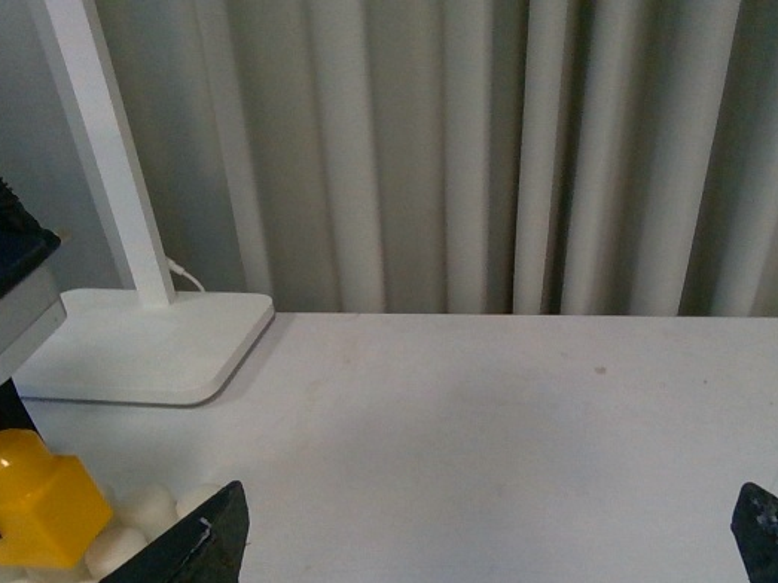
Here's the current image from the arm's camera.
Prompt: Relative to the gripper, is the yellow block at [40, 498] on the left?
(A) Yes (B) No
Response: (A)

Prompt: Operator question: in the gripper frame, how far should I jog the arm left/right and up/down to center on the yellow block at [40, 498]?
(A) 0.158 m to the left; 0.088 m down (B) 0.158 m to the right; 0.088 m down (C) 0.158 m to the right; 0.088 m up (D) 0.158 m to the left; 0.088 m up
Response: (A)

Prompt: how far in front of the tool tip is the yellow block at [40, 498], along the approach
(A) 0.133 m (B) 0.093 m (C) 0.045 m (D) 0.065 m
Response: (B)

